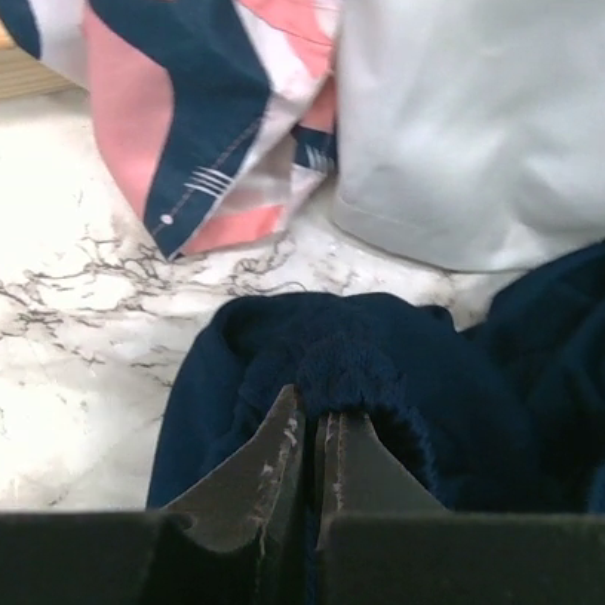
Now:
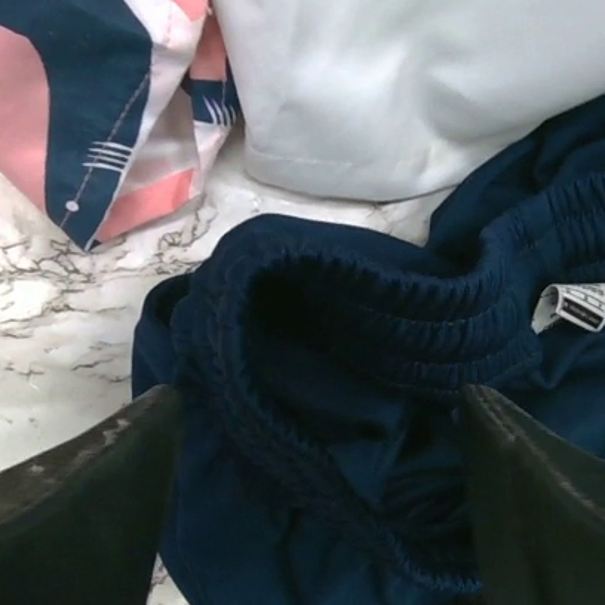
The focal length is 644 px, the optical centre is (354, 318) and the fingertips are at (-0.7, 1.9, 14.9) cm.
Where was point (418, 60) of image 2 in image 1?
[517, 147]
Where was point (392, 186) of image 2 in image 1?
[464, 257]
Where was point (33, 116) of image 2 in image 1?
[152, 135]
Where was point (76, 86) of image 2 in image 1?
[196, 117]
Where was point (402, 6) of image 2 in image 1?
[509, 95]
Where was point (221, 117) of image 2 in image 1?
[319, 165]
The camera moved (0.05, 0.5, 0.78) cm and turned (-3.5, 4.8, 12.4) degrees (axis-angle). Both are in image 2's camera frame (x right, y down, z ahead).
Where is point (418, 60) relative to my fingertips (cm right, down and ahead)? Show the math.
Same point in image 1: (517, 147)
Lens distortion: small
With the camera's turn undone = (517, 147) rotated by (3.5, -4.8, -12.4) degrees = (419, 82)
Parallax in y = 82 - 60 = 22 px
Pixels from centre = 82 - 318 = -236 px
Depth = (focal length * move down - pixels from centre * move ahead) / parallax = (644 * 0.5 - (-236) * 0.78) / 22 = (322 - (-184.08)) / 22 = 506.08 / 22 = 23.0 cm
Right of the camera = (x - centre x) * depth / focal length = (418 - 354) * 23.0 / 644 = 2.3 cm
Down from the camera = (y - centre y) * depth / focal length = (60 - 318) * 23.0 / 644 = -9.2 cm
Offset = (right, down, depth) - fingertips = (2.3, -9.2, 23.0) - (-0.7, 1.9, 14.9) = (3.0, -11.1, 8.1) cm
Would closing now pinch that exact spot? no
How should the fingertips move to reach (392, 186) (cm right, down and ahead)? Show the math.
Same point in image 1: (464, 257)
Lens distortion: small
With the camera's turn undone = (464, 257) rotated by (3.5, -4.8, -12.4) degrees = (390, 202)
Parallax in y = 202 - 186 = 16 px
Pixels from centre = 202 - 318 = -116 px
Depth = (focal length * move down - pixels from centre * move ahead) / parallax = (644 * 0.5 - (-116) * 0.78) / 16 = (322 - (-90.48)) / 16 = 412.48 / 16 = 25.8 cm
Right of the camera = (x - centre x) * depth / focal length = (392 - 354) * 25.8 / 644 = 1.5 cm
Down from the camera = (y - centre y) * depth / focal length = (186 - 318) * 25.8 / 644 = -5.3 cm
Offset = (right, down, depth) - fingertips = (1.5, -5.3, 25.8) - (-0.7, 1.9, 14.9) = (2.2, -7.2, 10.9) cm
Would closing now pinch that exact spot? no
